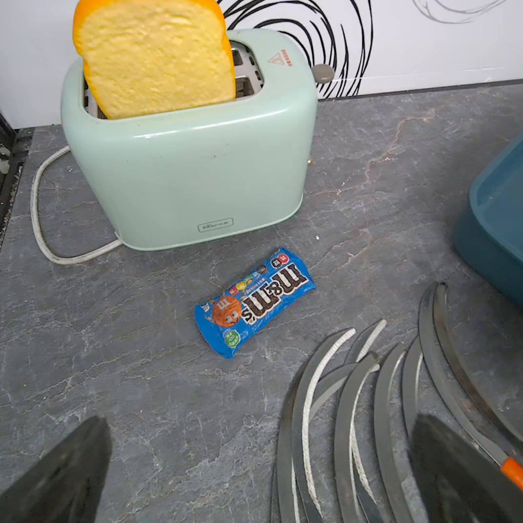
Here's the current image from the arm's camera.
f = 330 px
forward gap from fingertips along the gripper's pointing direction to the toaster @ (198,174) (inches) ... 8.7
gripper lateral delta to the toaster (inches) ... left 2.1
